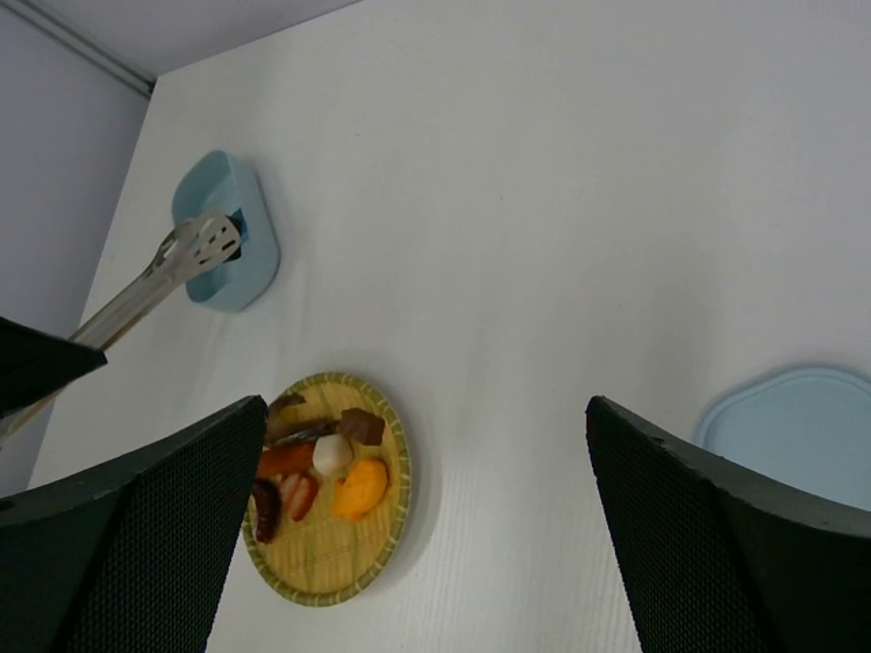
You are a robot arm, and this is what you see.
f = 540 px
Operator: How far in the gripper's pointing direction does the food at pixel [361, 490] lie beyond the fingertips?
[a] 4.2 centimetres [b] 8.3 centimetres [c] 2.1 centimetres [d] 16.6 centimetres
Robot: b
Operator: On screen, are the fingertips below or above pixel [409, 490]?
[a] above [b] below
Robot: a
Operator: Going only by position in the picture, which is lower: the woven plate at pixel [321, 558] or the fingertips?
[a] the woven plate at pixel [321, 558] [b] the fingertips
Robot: a
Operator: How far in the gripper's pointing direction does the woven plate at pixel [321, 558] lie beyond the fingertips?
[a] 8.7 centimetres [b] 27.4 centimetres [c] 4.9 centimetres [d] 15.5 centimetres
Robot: c
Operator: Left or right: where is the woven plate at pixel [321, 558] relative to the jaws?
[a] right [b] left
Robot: b
